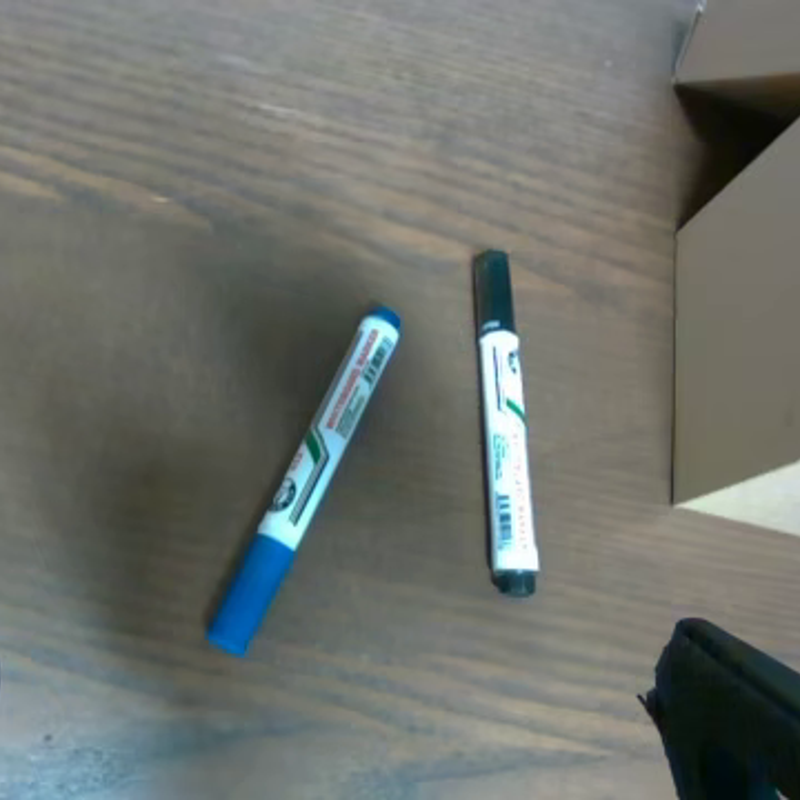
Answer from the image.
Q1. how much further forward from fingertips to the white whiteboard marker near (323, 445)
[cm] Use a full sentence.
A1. Along the tool axis, the white whiteboard marker near (323, 445) sits beyond the tool tip by 15.5 centimetres.

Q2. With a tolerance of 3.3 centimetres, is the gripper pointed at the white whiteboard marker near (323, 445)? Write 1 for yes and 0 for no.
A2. 0

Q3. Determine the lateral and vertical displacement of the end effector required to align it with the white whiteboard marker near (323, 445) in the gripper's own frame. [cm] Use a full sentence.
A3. The alignment correction needed for the white whiteboard marker near (323, 445) in gripper coordinates is 0.1 centimetres right and 5.6 centimetres down.

